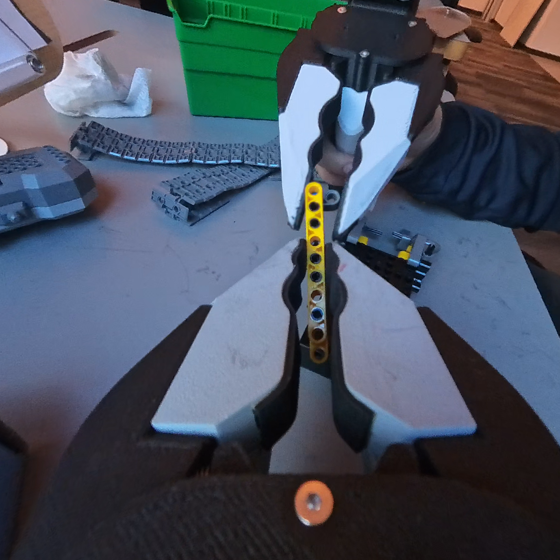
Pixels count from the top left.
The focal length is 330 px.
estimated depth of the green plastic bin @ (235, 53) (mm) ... 351
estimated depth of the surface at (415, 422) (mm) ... 63
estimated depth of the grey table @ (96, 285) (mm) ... 229
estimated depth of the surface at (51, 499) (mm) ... 59
